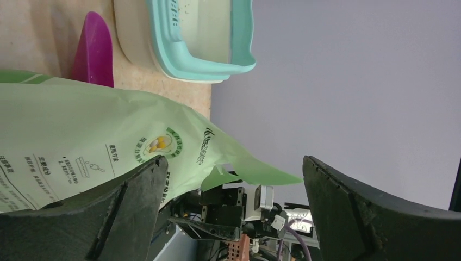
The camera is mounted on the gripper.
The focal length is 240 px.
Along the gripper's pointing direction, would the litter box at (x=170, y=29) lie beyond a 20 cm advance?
yes

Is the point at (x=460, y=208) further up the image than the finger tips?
no

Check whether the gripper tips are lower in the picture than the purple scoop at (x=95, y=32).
yes

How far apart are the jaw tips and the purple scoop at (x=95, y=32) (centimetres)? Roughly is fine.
about 29 cm

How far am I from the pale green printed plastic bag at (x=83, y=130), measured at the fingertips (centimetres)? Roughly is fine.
about 12 cm

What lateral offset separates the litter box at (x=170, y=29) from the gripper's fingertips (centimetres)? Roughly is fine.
left by 10 cm

